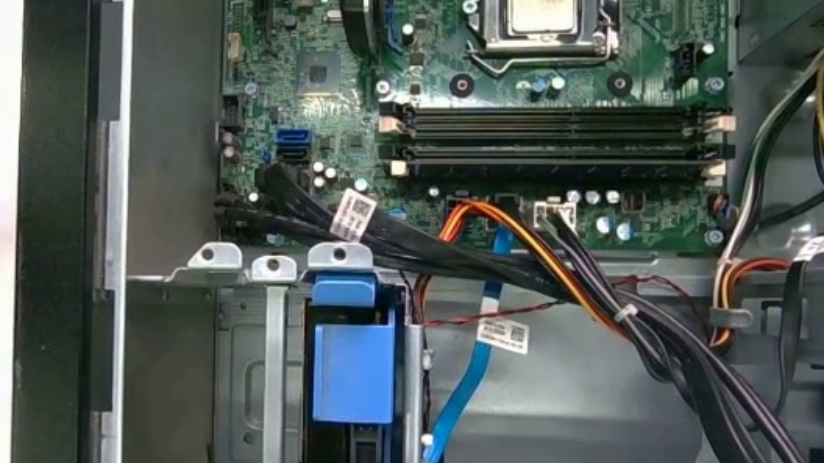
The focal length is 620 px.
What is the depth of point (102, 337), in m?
0.16
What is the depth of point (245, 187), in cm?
31.3
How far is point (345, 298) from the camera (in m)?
0.16
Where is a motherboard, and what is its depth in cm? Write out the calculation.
Location: (522, 58)
Edge pixels: (225, 78), (728, 78)
Size in pixels = 728 − 225 = 503 px
Actual size ≈ 24.7 cm
Depth = focal length × actual size ÷ size in pixels = 620 × 24.7 ÷ 503 = 30.4 cm
